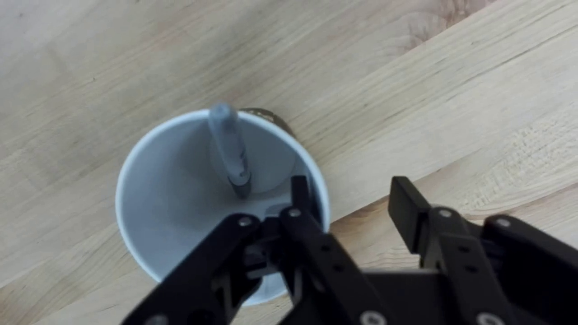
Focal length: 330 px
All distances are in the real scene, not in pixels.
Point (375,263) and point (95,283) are 23.9 cm apart.
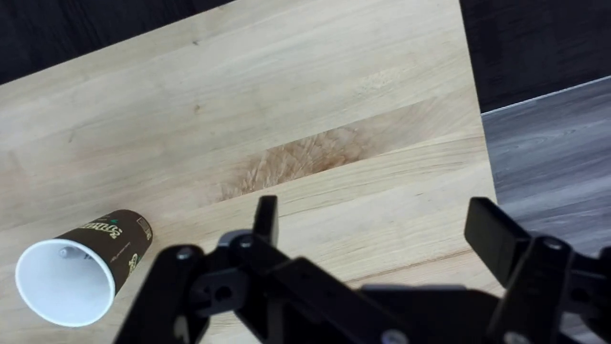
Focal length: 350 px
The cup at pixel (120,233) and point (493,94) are 124.3 cm apart.
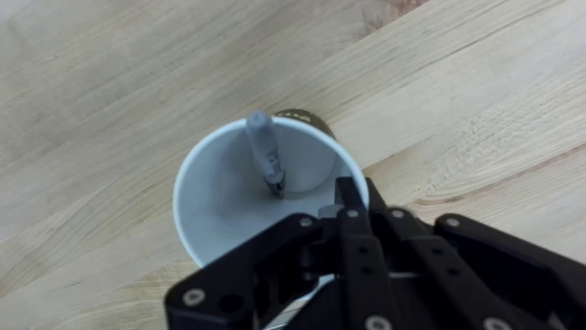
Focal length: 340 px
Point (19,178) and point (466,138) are 35.1 cm apart.
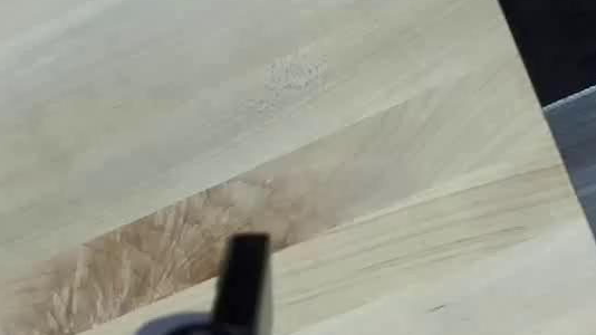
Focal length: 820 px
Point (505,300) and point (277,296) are 11.3 cm apart.
